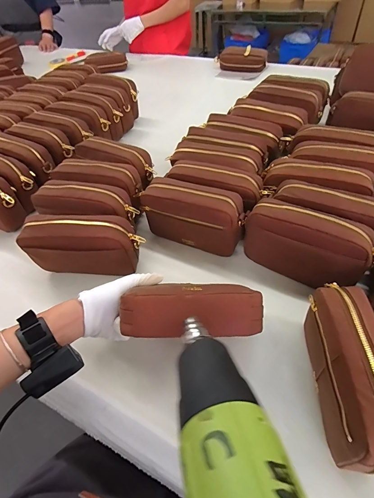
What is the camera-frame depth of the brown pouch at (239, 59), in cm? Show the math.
Edge pixels: (218, 59), (267, 59)
Real span parallel to the image plane ≈ 21.2 cm
Span in pixels = 267 - 218 = 49 px
Focal length ≈ 290 px
Depth = focal length · real span / span in pixels = 290 · 21.2 / 49 = 125.5 cm
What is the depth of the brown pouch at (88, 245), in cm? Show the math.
Edge pixels: (17, 236), (144, 243)
Real span parallel to the image plane ≈ 23.3 cm
Span in pixels = √((144 - 17)² + (243 - 236)²) = 127 px
Depth = focal length · real span / span in pixels = 290 · 23.3 / 127 = 53.2 cm
